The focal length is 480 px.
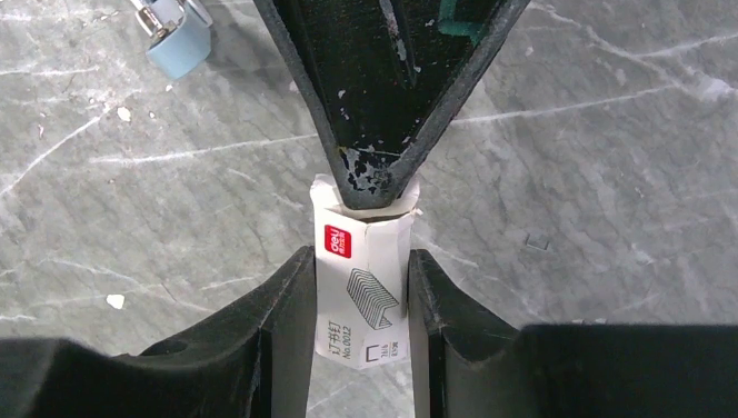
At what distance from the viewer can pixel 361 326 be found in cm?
13.7

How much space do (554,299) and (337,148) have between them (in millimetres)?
218

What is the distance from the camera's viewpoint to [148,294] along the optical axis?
11.12 inches

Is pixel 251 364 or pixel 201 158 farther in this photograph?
pixel 201 158

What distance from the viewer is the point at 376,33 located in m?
0.10

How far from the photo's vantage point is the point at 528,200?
0.28 m

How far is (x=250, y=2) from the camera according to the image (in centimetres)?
25.8

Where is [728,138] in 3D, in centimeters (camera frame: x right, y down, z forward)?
(20.9, -4.1, 27.0)

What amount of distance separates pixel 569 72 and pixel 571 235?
0.09 meters

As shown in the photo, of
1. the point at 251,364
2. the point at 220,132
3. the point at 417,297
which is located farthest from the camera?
the point at 220,132

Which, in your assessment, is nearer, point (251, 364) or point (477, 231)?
point (251, 364)

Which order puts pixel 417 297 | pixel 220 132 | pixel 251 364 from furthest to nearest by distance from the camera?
pixel 220 132 → pixel 417 297 → pixel 251 364

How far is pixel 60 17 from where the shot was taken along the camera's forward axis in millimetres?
259

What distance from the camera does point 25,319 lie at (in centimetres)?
28.4

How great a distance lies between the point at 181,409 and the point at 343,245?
76mm

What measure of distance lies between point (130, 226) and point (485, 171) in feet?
0.67

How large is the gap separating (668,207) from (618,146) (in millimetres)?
48

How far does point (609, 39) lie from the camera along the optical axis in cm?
26.2

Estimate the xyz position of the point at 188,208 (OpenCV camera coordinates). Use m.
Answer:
(-0.102, -0.001, 0.275)

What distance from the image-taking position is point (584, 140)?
0.27 metres

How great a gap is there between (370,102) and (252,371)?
0.195 ft

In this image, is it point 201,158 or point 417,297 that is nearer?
point 417,297

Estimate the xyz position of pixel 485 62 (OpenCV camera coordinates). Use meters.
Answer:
(0.024, -0.030, 0.098)
